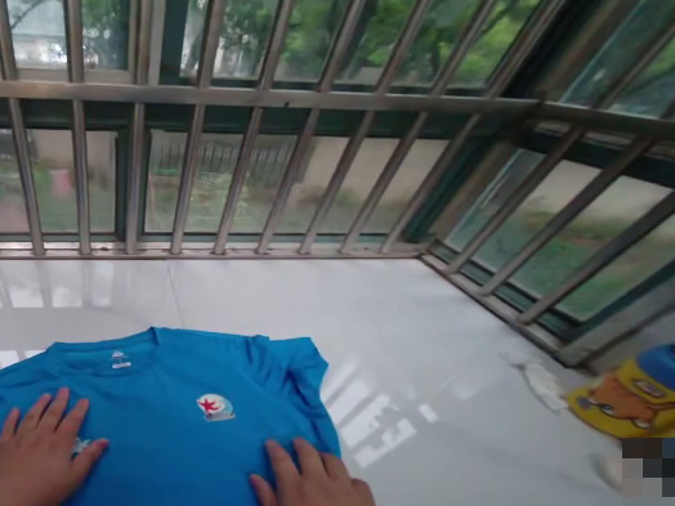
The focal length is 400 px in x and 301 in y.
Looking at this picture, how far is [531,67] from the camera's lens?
99.8 cm

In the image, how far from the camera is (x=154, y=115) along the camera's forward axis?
687 millimetres

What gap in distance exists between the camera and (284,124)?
828 mm

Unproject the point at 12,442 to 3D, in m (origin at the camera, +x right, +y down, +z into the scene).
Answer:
(-0.335, 0.284, 0.331)

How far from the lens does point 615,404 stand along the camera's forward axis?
0.747m

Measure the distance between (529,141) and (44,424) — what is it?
1.032 metres

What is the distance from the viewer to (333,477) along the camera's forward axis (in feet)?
1.488

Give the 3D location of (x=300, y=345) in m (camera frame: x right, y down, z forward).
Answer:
(-0.056, 0.203, 0.701)

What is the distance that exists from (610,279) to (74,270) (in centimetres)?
102.0

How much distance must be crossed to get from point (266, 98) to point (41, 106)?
14.91 inches

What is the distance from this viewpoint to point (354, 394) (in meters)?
1.401

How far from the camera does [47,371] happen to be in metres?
0.459

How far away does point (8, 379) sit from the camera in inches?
16.51

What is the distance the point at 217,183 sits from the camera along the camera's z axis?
5.673 m

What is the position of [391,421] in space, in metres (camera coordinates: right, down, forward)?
(0.146, 0.652, 1.326)
